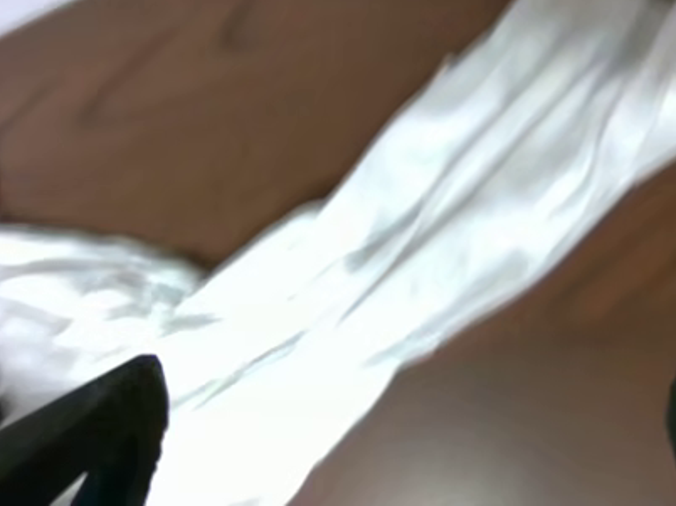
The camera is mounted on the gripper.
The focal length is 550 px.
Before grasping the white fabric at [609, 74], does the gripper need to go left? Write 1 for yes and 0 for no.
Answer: 0
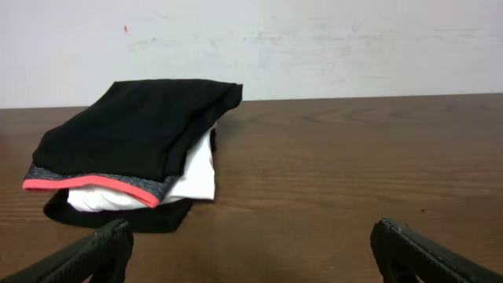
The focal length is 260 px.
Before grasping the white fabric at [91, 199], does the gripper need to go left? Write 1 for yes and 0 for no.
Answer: 1
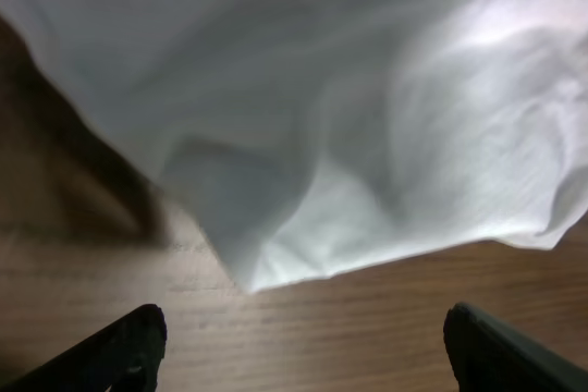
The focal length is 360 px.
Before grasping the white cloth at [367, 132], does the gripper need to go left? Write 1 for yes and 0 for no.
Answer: 0
